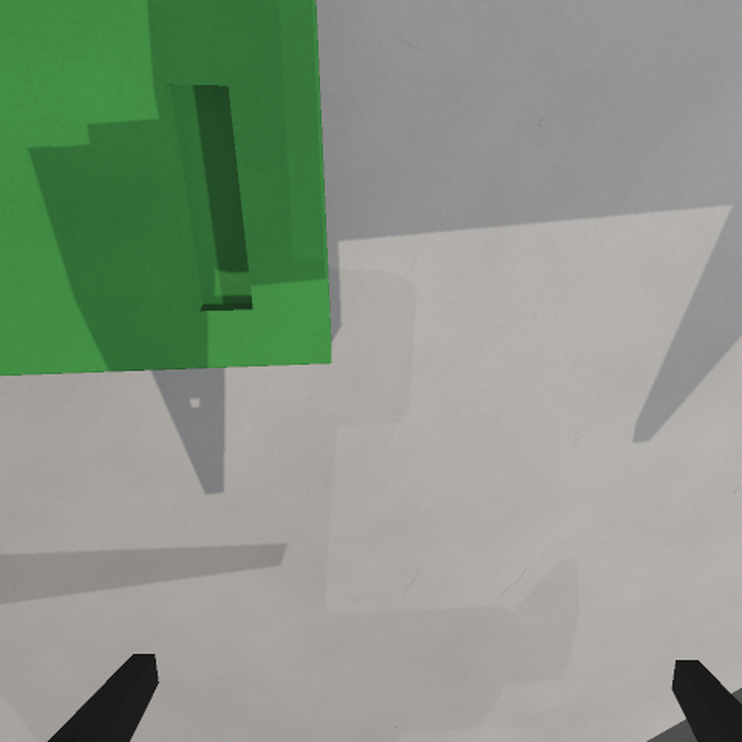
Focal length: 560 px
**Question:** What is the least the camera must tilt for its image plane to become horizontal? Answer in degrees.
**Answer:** 27 degrees

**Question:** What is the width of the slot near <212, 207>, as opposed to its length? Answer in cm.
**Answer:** 1 cm

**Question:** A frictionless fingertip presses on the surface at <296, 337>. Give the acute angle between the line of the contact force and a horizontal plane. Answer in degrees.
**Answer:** 90 degrees

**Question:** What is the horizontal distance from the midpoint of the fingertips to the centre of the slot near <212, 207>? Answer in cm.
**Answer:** 9 cm

